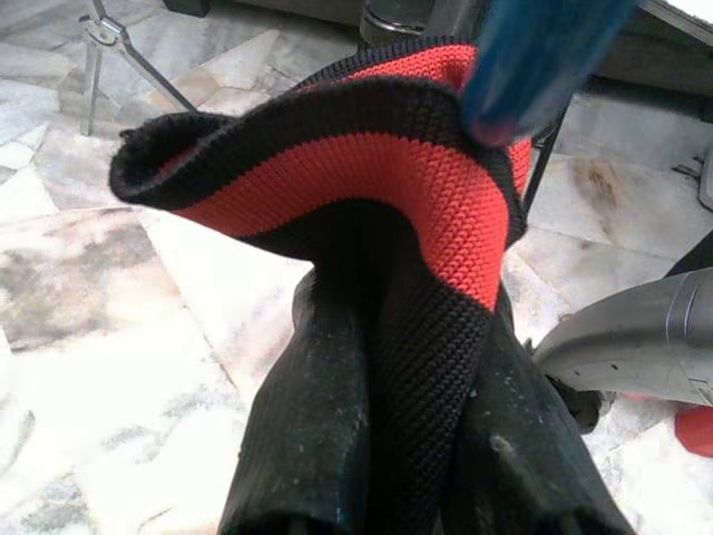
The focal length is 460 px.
<question>depth from camera for the red-lined collar near (x=368, y=178)
Give it in metres.</question>
<answer>0.062 m</answer>
<question>depth from camera for the surface at (x=611, y=473)
Give it in metres.</question>
<answer>0.754 m</answer>
<question>depth from camera for the surface at (x=671, y=334)
Give it in metres.</question>
<answer>0.317 m</answer>
<question>depth from camera for the surface at (x=538, y=309)
Give it in metres.</question>
<answer>0.919 m</answer>
<question>depth from camera for the surface at (x=206, y=100)
Give it in metres.</question>
<answer>1.138 m</answer>
<question>depth from camera for the surface at (x=159, y=283)
Give it in metres.</question>
<answer>0.885 m</answer>
